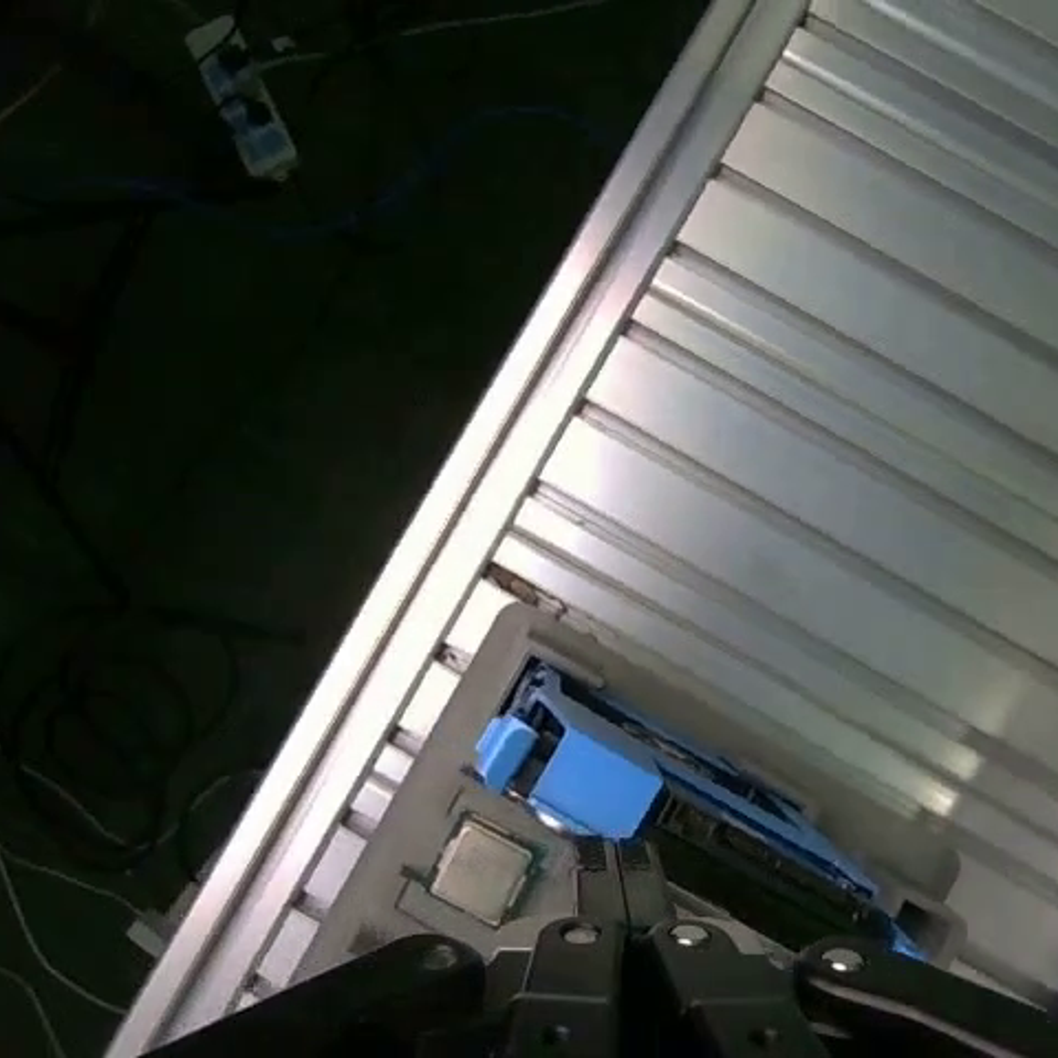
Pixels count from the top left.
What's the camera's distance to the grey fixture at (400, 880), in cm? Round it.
35
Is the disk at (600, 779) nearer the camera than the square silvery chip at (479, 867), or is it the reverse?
disk
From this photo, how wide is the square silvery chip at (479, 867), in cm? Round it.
3
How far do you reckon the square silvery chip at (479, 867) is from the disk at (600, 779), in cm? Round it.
16
